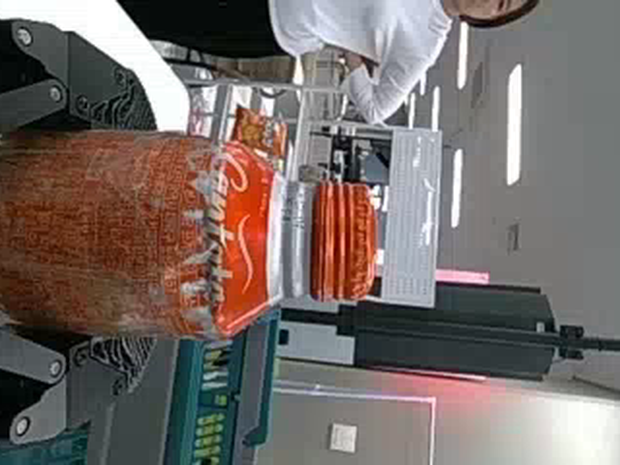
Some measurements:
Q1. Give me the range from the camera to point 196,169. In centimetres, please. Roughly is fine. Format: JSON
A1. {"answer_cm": 12}

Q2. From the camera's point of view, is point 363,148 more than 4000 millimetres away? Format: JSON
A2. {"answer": true}

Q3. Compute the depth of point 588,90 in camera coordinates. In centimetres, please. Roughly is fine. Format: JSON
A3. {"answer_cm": 306}

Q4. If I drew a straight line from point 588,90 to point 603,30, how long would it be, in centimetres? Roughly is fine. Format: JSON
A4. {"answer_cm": 41}

